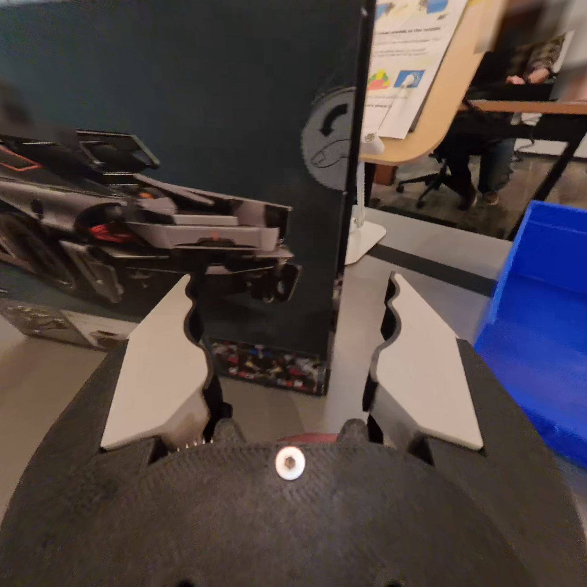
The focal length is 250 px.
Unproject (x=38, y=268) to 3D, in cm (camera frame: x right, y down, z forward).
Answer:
(-20.8, -2.0, 20.1)

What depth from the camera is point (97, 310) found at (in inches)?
8.76

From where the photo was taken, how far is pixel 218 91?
0.322ft

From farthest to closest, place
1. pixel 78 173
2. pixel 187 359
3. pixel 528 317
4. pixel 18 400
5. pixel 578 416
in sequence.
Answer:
pixel 528 317 → pixel 18 400 → pixel 578 416 → pixel 78 173 → pixel 187 359

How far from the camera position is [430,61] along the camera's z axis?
304 mm

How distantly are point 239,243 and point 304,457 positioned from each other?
116mm

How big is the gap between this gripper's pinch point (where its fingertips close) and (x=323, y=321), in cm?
4.3

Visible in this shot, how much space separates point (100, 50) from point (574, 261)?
0.507 meters

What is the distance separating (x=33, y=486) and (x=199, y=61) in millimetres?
135

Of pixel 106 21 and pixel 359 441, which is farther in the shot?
pixel 106 21

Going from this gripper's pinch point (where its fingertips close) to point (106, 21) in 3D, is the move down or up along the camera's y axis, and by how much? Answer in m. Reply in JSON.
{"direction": "up", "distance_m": 0.087}

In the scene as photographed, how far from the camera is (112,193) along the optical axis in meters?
0.140

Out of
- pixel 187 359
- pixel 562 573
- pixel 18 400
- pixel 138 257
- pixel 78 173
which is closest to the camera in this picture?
pixel 562 573

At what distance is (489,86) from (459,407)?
5.919ft

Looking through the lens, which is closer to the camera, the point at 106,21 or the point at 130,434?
the point at 130,434

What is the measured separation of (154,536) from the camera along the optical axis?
40 mm

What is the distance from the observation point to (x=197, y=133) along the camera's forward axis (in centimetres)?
11.0

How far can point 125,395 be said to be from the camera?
66mm

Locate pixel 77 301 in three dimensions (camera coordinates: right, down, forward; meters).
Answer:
(-0.192, 0.007, 0.220)

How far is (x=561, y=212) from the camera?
0.313m

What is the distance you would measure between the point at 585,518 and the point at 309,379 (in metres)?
0.214

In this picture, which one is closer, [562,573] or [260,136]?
[562,573]

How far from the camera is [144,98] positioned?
0.346ft

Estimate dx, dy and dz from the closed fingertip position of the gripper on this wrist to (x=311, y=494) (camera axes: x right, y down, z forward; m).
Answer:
(0.003, 0.052, -0.107)

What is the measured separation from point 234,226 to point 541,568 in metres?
0.146

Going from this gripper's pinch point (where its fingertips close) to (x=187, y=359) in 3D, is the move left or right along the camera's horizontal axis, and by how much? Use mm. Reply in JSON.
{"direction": "left", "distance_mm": 33}

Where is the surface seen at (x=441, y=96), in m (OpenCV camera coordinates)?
(0.177, -0.235, 0.294)
